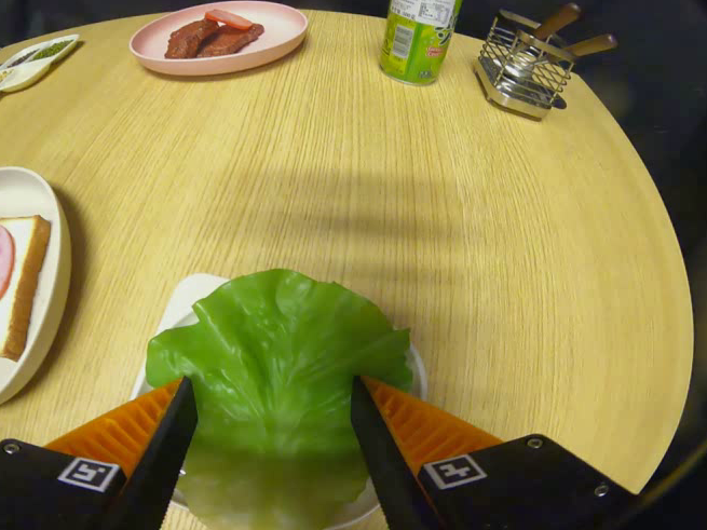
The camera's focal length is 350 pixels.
Question: What's the camera depth reading for the round wooden table @ [330, 186]?
Answer: 226 millimetres.

Question: Give the depth of point [131, 275] relative to the camera.
Answer: 180 millimetres.

Question: Which sits closer to the camera, the pink plate @ [266, 39] or the green lettuce leaf @ [277, 369], in this frame?
Answer: The green lettuce leaf.

